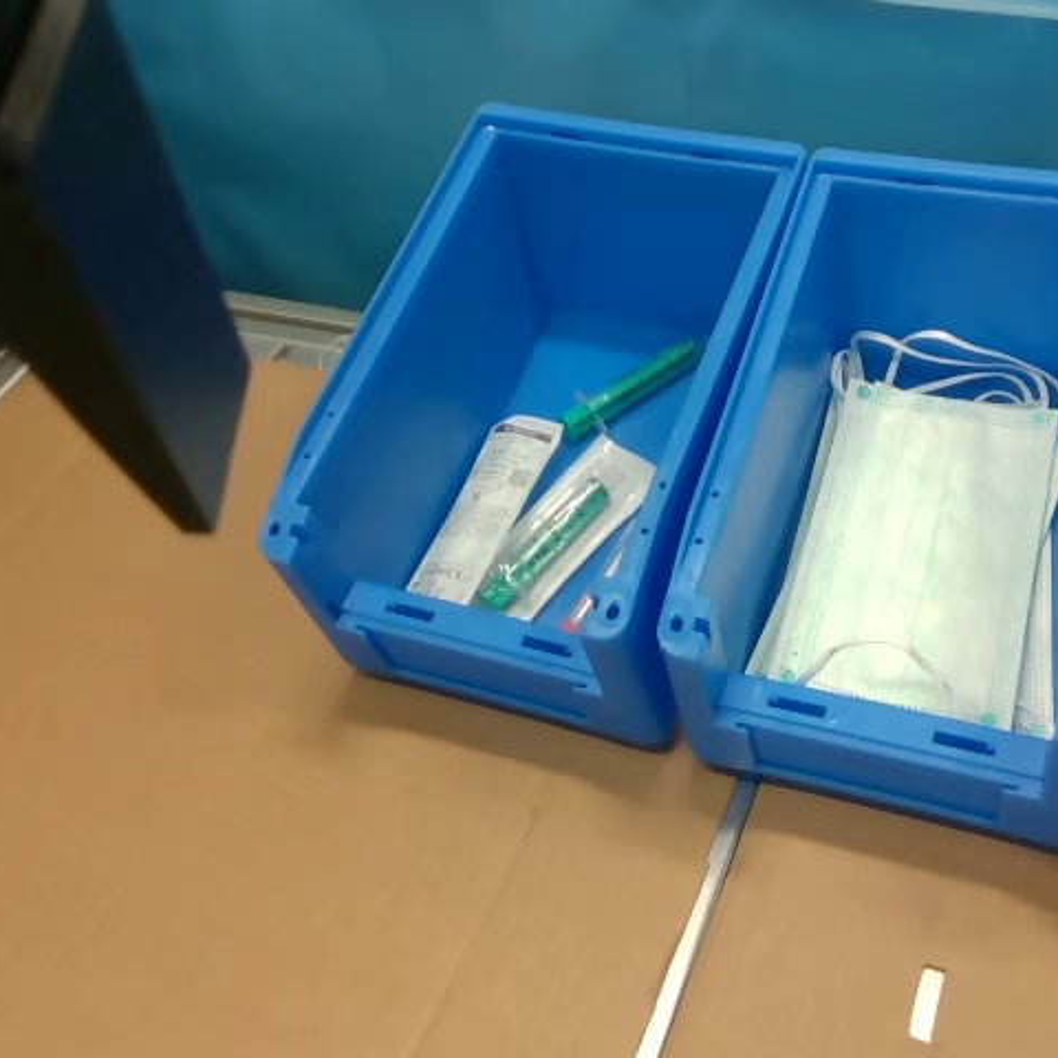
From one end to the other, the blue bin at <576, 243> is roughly 0.26 m.
